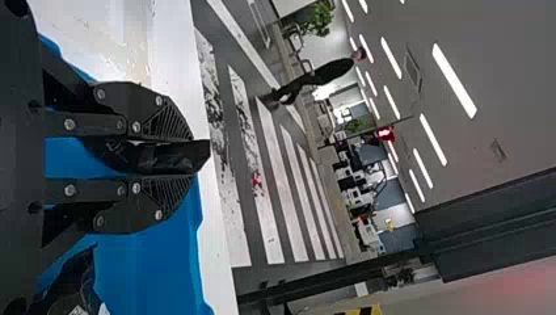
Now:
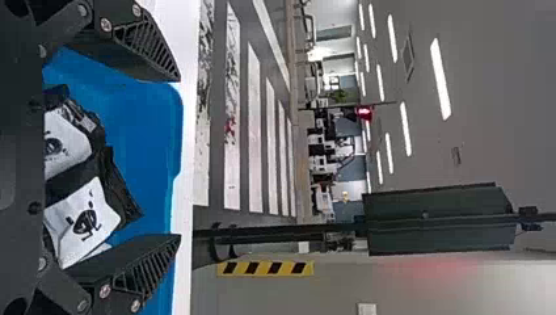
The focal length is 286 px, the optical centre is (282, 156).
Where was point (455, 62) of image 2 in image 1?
[463, 60]
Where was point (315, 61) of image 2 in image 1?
[322, 99]
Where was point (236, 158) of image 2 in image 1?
[269, 209]
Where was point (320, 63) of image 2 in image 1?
[328, 100]
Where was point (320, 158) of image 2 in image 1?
[353, 190]
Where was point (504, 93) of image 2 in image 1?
[528, 74]
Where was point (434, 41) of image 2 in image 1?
[434, 46]
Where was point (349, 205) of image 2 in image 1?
[396, 232]
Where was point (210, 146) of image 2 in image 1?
[240, 202]
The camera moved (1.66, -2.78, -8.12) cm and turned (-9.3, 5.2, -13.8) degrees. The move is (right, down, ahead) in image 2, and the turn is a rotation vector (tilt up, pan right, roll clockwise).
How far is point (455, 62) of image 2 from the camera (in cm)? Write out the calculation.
Match in image 1: (463, 60)
Lens distortion: small
With the camera's turn undone = (463, 60) rotated by (9.3, -5.2, 13.8) degrees = (460, 57)
Disparity in x = 460 - 455 = 5 px, too small to triangulate
Depth by eye ≈ 376.5 cm
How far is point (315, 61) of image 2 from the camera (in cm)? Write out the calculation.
Match in image 1: (322, 99)
Lens distortion: small
With the camera's turn undone = (322, 99) rotated by (9.3, -5.2, 13.8) degrees = (316, 59)
Disparity in y = 59 - 61 = -2 px, too small to triangulate
Depth by eye ≈ 790.7 cm
